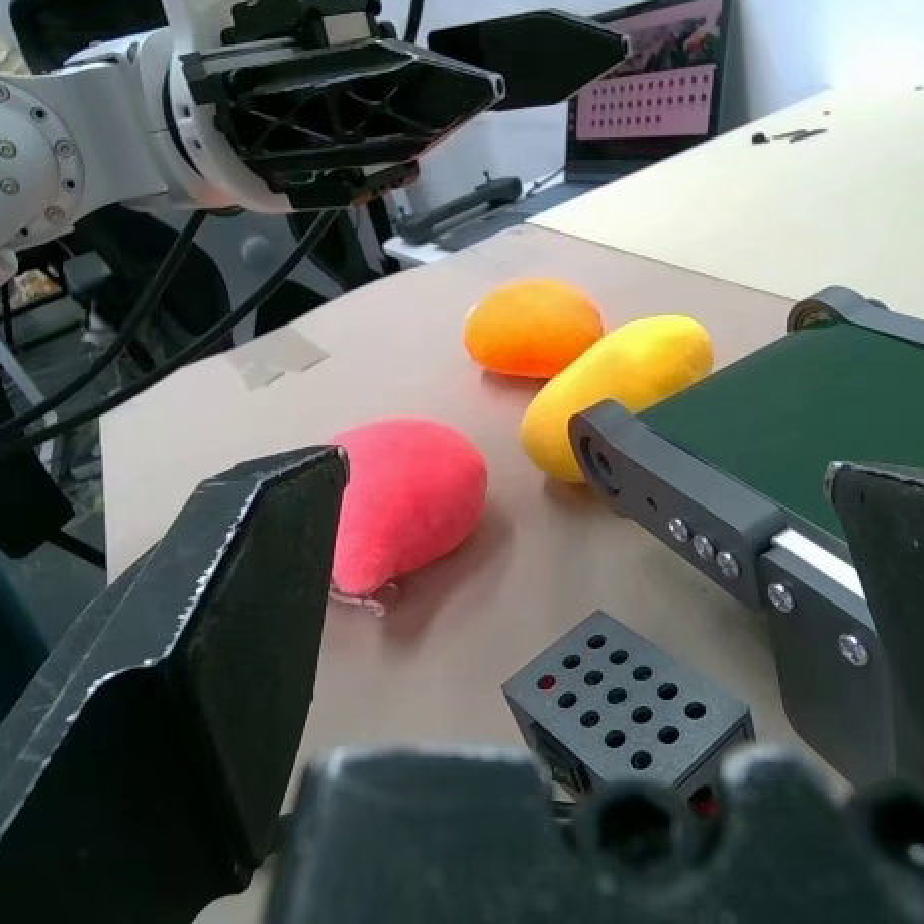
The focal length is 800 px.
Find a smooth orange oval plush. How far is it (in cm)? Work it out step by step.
Pixel: (532, 326)
Edge pixels: (486, 367), (574, 290)
Apparent size = √((574 - 486)² + (367 - 290)²) = 117 px
Physical size ≈ 6.5 cm
Distance = focal length × physical size / apparent size = 800 × 6.5 / 117 = 44.4 cm
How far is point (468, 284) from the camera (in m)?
0.630
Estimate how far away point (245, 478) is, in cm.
7.9
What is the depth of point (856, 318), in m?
0.286
